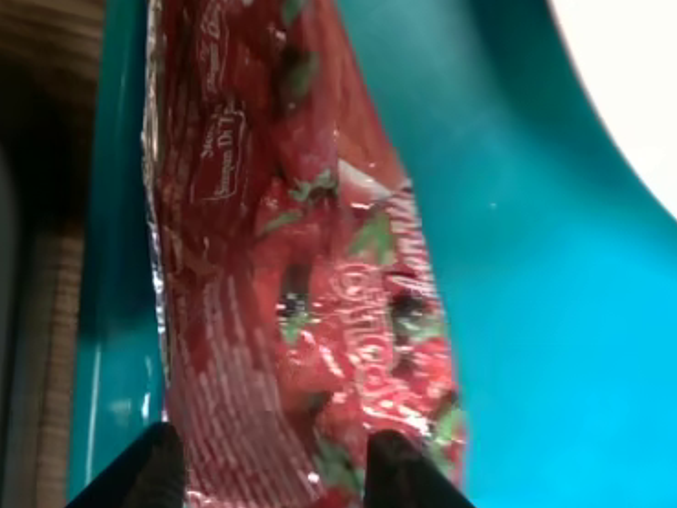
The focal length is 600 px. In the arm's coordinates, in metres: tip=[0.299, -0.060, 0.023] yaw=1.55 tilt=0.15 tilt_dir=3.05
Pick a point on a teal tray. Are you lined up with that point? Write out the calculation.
Teal tray: pixel (665, 397)
Where the gripper would land: (271, 428)
Error right in the picture: about 0.083 m
Error up in the picture: about -0.007 m (measured parallel to the ground, though from here the point appears above the landing spot)
Picture right, in the arm's axes = (cos(yaw), sin(yaw)) = (cos(1.55), sin(1.55)) = (0.021, 1.000)
Picture up, in the arm's axes = (-sin(yaw), cos(yaw)) = (-1.000, 0.021)
Move = error right * picture right + error up * picture up = 0.083 * (0.021, 1.000) + (-0.007) * (-1.000, 0.021) = (0.009, 0.083) m
New position = tip + move = (0.299, -0.060) + (0.009, 0.083) = (0.308, 0.023) m
Length of the move = sqrt(0.009^2 + 0.083^2) = 0.083 m
Lined up (within 0.02 m)? 0.083 >= 0.02, so no
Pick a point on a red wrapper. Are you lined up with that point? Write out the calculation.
Red wrapper: pixel (301, 307)
Where the gripper would land: (271, 428)
Error right in the picture: about 0.005 m
Error up in the picture: about 0.020 m
Picture right, in the arm's axes = (cos(yaw), sin(yaw)) = (cos(1.55), sin(1.55)) = (0.021, 1.000)
Picture up, in the arm's axes = (-sin(yaw), cos(yaw)) = (-1.000, 0.021)
Move = error right * picture right + error up * picture up = 0.005 * (0.021, 1.000) + 0.020 * (-1.000, 0.021) = (-0.020, 0.005) m
New position = tip + move = (0.299, -0.060) + (-0.020, 0.005) = (0.279, -0.055) m
Length of the move = sqrt((-0.020)^2 + 0.005^2) = 0.021 m
Lined up (within 0.02 m)? 0.021 >= 0.02, so no
